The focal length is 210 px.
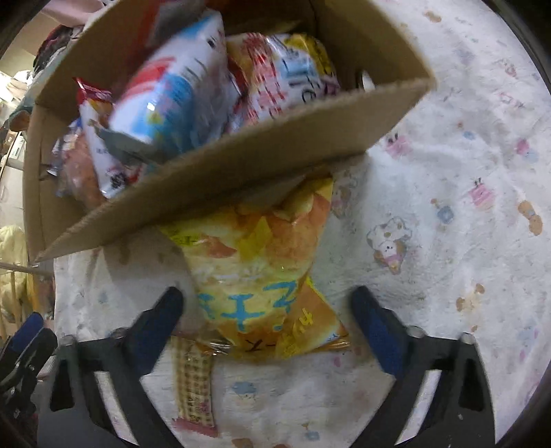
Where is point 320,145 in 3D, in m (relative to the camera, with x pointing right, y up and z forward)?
(0.022, 0.035, 0.081)

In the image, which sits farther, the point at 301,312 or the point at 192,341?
the point at 192,341

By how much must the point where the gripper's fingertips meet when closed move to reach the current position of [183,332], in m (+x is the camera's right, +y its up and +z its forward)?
(-0.061, -0.038, 0.003)

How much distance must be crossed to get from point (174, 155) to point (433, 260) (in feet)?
0.432

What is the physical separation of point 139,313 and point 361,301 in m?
0.169

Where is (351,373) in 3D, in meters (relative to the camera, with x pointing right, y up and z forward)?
(0.048, -0.082, 0.094)

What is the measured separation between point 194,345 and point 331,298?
94 millimetres

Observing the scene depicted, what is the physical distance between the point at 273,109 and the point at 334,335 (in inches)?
4.53

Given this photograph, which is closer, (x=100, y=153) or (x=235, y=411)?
(x=100, y=153)

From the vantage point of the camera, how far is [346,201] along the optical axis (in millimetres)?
116

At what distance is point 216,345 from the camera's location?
0.100 meters

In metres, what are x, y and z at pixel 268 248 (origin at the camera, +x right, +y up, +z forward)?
(0.001, -0.007, 0.080)

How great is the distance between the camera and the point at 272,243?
0.080 meters

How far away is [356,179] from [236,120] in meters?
0.077

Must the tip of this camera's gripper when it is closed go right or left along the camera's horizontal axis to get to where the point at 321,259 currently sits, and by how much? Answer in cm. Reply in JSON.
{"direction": "right", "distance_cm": 2.9}

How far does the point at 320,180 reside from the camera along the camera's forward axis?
85 millimetres

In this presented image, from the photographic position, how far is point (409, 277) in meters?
0.093

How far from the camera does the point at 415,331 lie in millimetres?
62

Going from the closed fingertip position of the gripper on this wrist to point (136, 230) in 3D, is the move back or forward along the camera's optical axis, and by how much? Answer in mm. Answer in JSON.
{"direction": "forward", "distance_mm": 24}

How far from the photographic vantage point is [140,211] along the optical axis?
0.094m

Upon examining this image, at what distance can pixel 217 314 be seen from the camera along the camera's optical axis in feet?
0.253

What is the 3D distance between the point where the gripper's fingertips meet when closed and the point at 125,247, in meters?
0.137

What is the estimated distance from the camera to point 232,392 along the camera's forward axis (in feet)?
0.372

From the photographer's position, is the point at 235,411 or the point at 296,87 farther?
the point at 235,411

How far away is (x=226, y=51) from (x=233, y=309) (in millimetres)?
131
